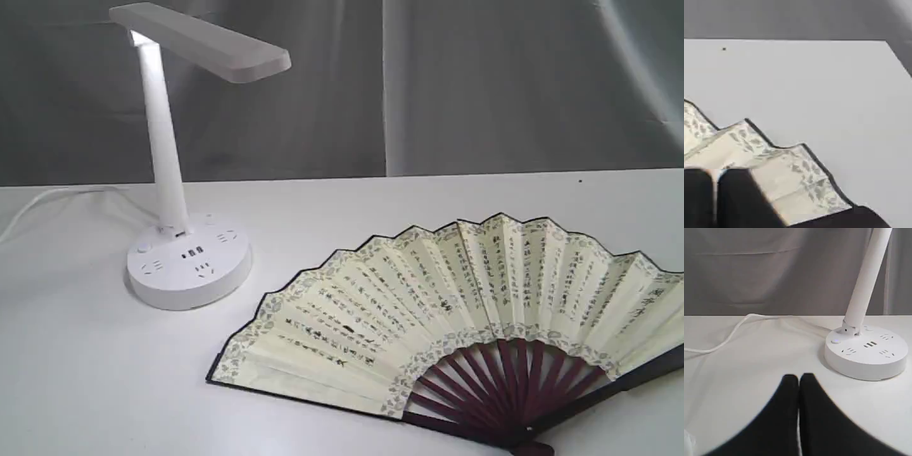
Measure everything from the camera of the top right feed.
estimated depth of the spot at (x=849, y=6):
1.482 meters
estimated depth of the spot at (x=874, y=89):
0.621 meters
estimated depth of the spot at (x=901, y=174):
0.505 meters
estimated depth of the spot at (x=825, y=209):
0.453 meters
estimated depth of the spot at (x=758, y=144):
0.506 meters
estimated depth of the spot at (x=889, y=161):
0.519 meters
